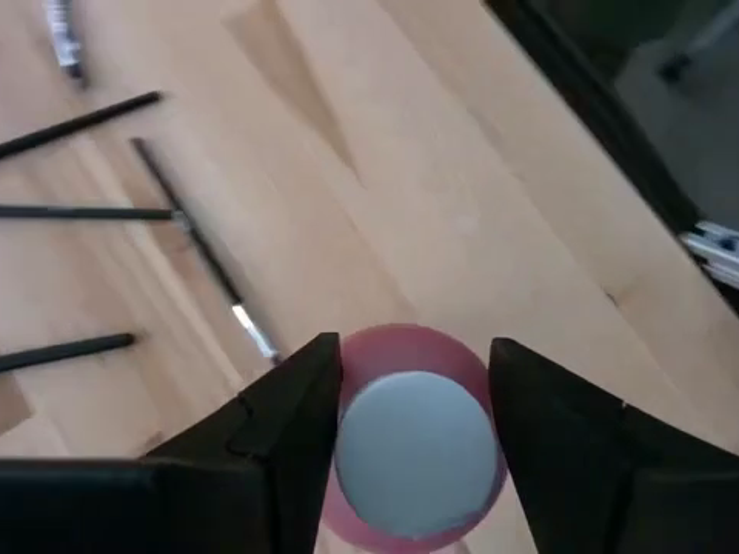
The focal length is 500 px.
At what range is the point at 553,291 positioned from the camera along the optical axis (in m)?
0.256

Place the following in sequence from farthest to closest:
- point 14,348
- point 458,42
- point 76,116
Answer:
1. point 458,42
2. point 76,116
3. point 14,348

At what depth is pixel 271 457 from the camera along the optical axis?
6.1 cm

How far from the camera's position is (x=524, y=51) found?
0.283 meters

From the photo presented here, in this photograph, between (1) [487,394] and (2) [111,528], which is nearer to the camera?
(2) [111,528]

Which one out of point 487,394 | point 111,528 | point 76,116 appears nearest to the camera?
point 111,528

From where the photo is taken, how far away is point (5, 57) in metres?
0.264

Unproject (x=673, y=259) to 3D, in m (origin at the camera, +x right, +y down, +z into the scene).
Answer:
(0.162, -0.009, 0.263)

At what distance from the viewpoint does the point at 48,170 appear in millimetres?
254

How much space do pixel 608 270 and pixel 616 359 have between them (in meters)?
0.046

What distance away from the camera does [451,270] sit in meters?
0.256

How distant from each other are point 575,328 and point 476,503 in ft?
0.631

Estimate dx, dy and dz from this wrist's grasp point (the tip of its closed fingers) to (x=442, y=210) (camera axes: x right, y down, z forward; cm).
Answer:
(2.8, -5.5, 15.2)

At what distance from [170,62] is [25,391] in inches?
7.17

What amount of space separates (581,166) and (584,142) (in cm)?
1.5

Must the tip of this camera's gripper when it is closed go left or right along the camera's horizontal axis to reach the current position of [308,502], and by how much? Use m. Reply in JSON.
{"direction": "left", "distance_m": 0.020}

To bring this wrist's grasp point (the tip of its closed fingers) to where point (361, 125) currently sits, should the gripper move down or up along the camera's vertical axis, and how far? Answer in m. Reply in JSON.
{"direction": "up", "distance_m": 0.101}

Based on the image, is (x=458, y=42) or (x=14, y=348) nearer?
(x=14, y=348)

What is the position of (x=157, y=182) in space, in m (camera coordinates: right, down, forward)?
(-0.108, -0.048, 0.254)

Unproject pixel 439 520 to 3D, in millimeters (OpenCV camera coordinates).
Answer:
(12, 40, 82)

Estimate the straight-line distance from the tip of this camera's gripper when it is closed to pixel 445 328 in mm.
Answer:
143

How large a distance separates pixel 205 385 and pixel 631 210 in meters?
0.238

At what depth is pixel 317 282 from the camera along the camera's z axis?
25.0 cm

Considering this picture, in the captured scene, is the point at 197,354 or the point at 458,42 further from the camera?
the point at 458,42

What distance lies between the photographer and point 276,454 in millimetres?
62

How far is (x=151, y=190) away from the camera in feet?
0.836

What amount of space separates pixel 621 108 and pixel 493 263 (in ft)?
0.389
